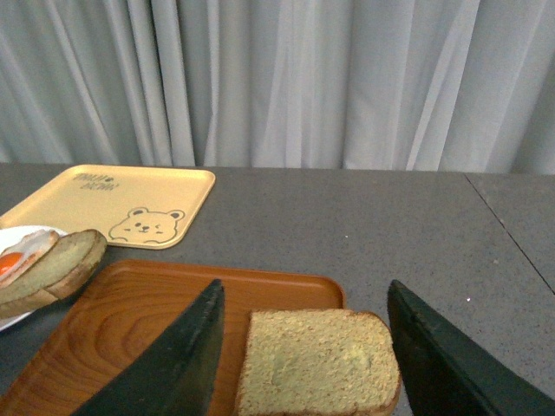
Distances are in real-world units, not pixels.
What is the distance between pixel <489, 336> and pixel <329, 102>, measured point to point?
44.1 cm
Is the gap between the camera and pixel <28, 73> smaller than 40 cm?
nope
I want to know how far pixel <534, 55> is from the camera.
53.1 cm
